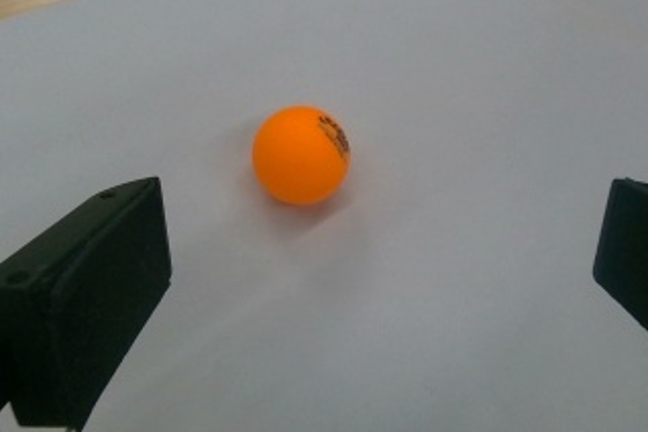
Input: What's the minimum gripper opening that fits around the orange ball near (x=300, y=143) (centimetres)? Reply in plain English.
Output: In reality, the orange ball near (x=300, y=143) is 3.8cm wide.
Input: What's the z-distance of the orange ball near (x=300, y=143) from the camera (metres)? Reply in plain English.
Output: In this image, the depth of the orange ball near (x=300, y=143) is roughly 0.167m.
